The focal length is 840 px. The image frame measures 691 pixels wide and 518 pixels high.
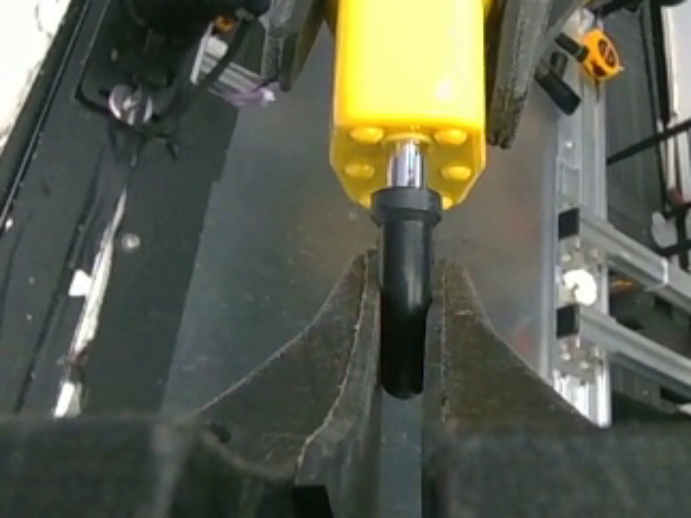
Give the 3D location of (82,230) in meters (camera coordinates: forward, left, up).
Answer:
(0.551, 0.164, 0.020)

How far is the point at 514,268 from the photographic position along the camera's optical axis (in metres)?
0.806

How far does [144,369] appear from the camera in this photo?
0.552m

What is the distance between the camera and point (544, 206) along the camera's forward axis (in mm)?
863

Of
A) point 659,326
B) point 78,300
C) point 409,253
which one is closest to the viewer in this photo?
point 409,253

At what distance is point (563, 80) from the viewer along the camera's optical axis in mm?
940

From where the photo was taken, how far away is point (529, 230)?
837mm

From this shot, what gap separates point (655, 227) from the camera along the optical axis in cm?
252.4

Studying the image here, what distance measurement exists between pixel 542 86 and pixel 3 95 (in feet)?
1.886

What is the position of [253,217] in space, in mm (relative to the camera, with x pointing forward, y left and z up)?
(632, 66, 32)

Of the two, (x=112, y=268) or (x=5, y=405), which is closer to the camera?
(x=5, y=405)

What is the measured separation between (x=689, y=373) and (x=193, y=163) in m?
0.607

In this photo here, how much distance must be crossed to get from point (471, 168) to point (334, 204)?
0.554 meters

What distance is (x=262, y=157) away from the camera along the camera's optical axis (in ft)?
2.139

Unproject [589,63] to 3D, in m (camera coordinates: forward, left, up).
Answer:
(0.973, -0.295, 0.236)

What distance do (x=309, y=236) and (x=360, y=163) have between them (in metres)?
0.527

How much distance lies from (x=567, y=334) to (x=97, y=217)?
18.45 inches

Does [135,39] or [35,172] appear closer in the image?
[35,172]

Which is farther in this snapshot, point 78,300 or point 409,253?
point 78,300

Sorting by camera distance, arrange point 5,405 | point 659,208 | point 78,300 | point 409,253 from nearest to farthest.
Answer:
1. point 409,253
2. point 5,405
3. point 78,300
4. point 659,208

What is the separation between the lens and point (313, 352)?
0.101 m

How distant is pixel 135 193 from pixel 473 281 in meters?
0.324

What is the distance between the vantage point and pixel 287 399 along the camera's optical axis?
0.087 meters
